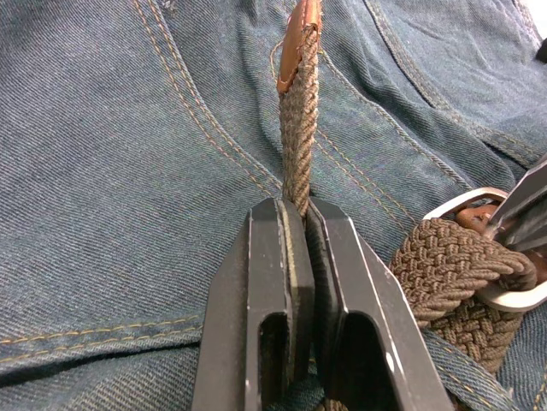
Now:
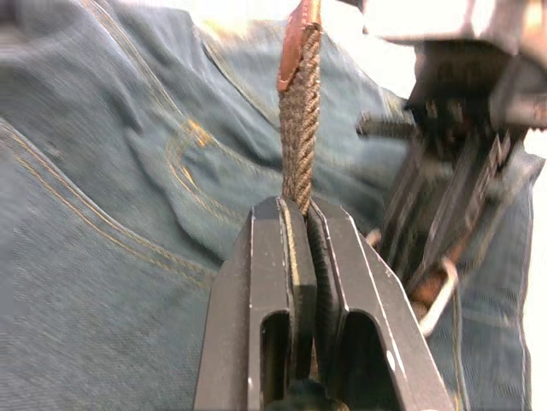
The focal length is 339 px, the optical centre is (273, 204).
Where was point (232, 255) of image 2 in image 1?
on the gripper
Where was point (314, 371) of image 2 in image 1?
on the gripper
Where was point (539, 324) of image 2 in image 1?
out of view
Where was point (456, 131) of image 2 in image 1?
out of view
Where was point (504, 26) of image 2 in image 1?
out of view
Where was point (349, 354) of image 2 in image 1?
on the gripper
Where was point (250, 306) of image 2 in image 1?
on the gripper
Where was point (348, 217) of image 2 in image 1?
on the gripper
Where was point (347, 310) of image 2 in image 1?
on the gripper
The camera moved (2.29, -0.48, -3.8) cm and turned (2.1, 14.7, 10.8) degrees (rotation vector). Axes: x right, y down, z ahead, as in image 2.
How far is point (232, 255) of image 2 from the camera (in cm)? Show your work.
In image 1: it moves with the camera, so can't triangulate
Depth ≈ 6.7 cm
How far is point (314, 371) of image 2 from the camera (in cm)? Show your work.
In image 1: it moves with the camera, so can't triangulate
Depth ≈ 7.1 cm
